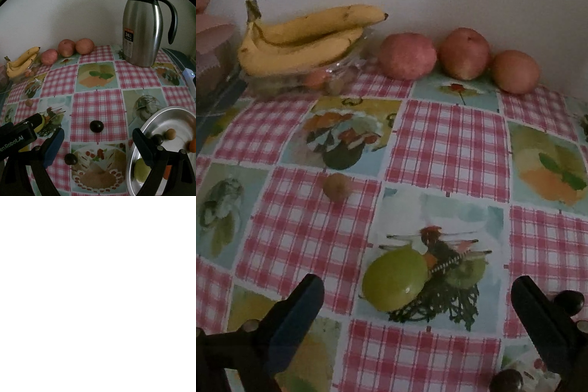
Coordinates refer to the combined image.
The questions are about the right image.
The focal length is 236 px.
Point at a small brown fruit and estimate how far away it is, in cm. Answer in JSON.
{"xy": [336, 186], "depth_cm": 19.3}
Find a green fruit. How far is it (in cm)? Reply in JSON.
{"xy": [395, 279], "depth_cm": 15.0}
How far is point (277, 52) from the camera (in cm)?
22.4
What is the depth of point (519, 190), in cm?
22.2
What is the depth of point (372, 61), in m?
0.315
